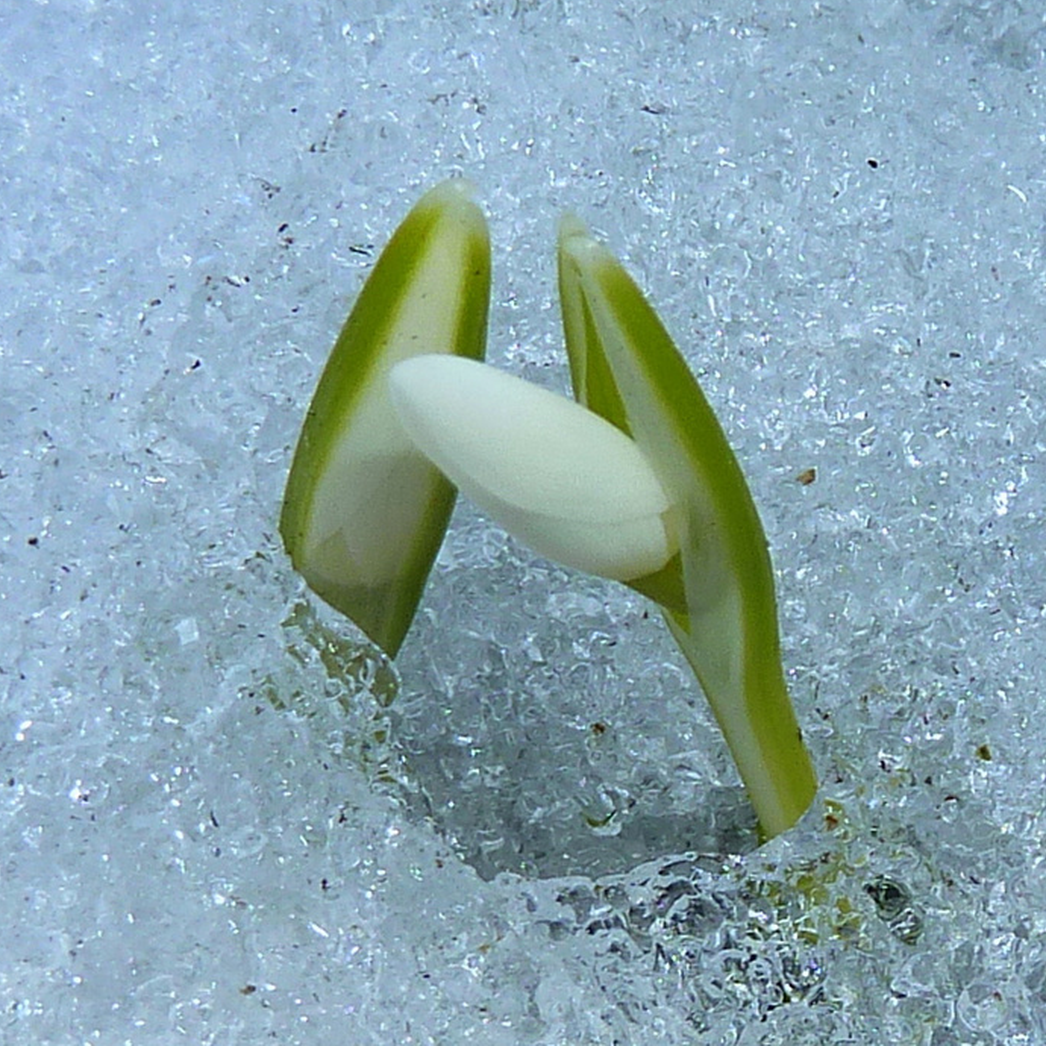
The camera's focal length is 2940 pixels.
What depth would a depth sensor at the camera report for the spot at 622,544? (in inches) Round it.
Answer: ~7 in
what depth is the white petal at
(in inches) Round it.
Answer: ~7 in
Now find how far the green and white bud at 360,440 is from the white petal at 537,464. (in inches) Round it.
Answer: ~1 in
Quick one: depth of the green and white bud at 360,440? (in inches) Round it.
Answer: ~7 in
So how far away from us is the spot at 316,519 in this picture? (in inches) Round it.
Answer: ~8 in
